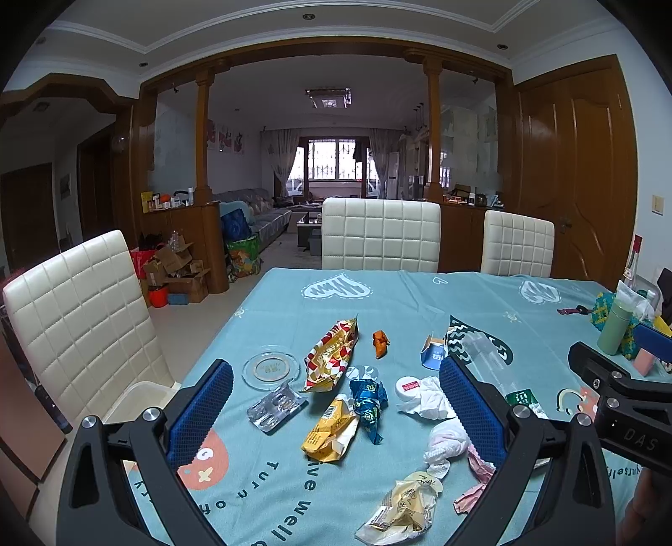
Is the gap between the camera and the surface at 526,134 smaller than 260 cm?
yes
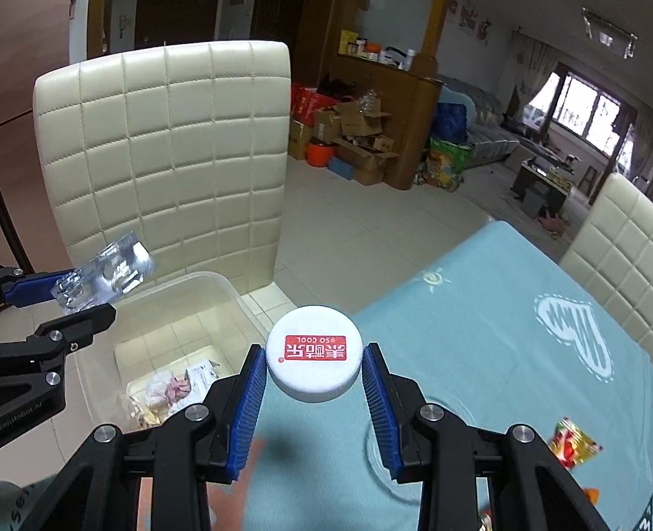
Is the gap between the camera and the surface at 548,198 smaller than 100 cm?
no
